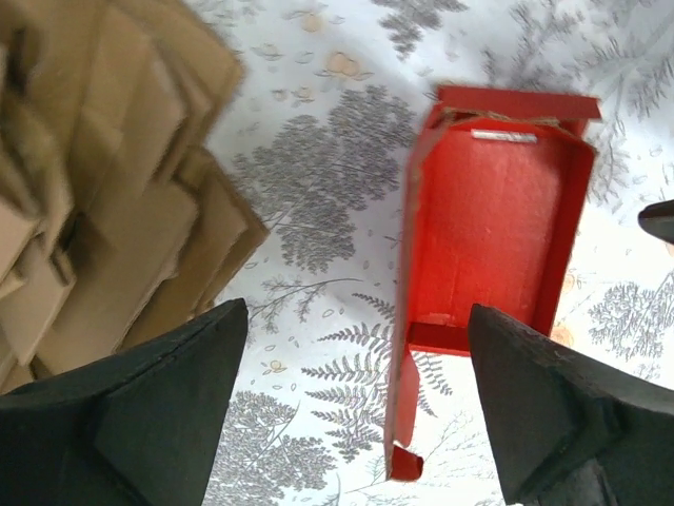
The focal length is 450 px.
Tell me if the tool tip is pointed at the paper box at (501, 157) with no more than 37 mm of miss. -> no
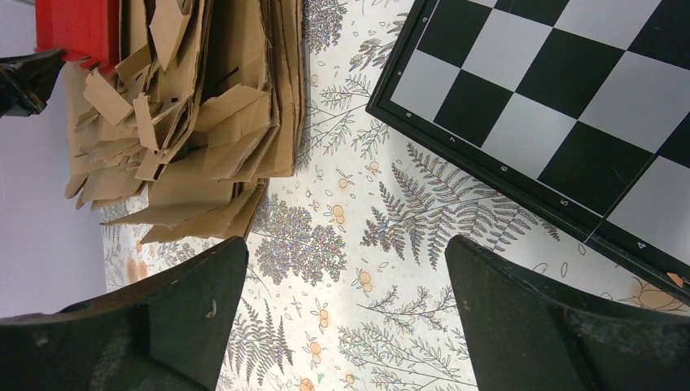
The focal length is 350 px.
Tell me if the tool tip is pointed at the black-and-white checkered board at (549, 79) with no more than 48 mm of miss. -> no
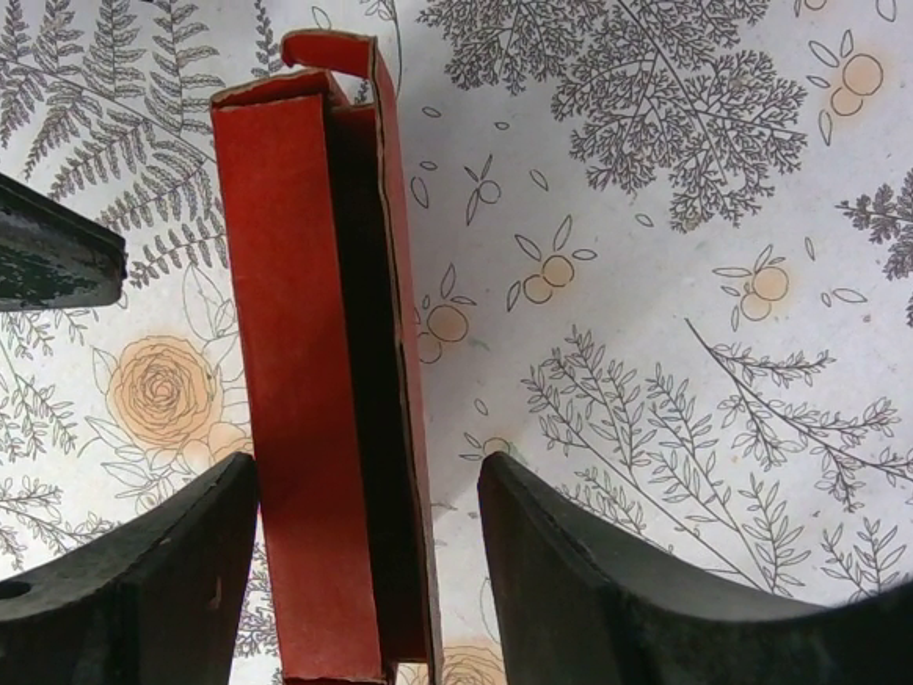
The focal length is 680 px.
Tell me if the tool tip is pointed at the paper box at (306, 144) with no more than 30 mm of miss. -> no
